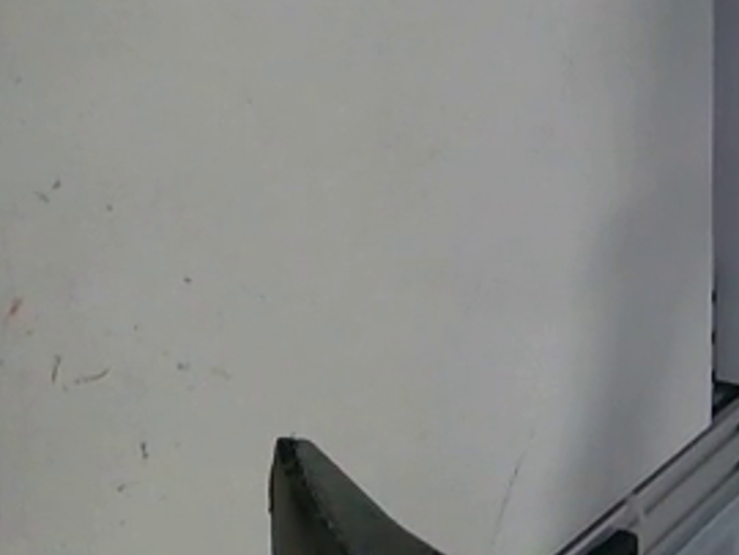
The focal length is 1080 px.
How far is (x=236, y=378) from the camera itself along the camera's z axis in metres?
0.409

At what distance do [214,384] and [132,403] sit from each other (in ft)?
0.130

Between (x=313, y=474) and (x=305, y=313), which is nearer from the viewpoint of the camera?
(x=313, y=474)

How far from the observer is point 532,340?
0.575 metres

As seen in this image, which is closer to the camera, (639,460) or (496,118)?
(496,118)

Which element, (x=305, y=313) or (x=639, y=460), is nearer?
(x=305, y=313)

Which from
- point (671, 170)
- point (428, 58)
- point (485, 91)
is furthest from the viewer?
point (671, 170)

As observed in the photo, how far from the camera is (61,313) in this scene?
341mm

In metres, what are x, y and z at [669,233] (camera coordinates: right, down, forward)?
(0.175, -0.025, 0.681)

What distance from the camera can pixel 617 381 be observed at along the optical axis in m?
0.654

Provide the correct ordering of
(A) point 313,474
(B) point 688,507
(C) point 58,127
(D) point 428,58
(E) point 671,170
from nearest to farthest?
(A) point 313,474 < (C) point 58,127 < (D) point 428,58 < (E) point 671,170 < (B) point 688,507

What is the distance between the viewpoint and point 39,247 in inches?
13.06

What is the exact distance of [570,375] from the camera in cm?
61.3

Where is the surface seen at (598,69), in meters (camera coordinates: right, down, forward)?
(0.116, -0.107, 0.592)

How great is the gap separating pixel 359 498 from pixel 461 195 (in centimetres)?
39.9

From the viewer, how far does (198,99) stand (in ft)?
1.240

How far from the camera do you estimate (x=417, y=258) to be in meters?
0.490

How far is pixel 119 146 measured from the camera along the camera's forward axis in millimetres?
353

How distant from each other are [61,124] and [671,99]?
42.6 cm

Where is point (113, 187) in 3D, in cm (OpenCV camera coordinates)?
(-8.5, -3.0, 35.2)

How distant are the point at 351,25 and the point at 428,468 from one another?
0.209 metres

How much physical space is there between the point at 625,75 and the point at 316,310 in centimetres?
26.4

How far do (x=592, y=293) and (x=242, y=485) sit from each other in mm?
273
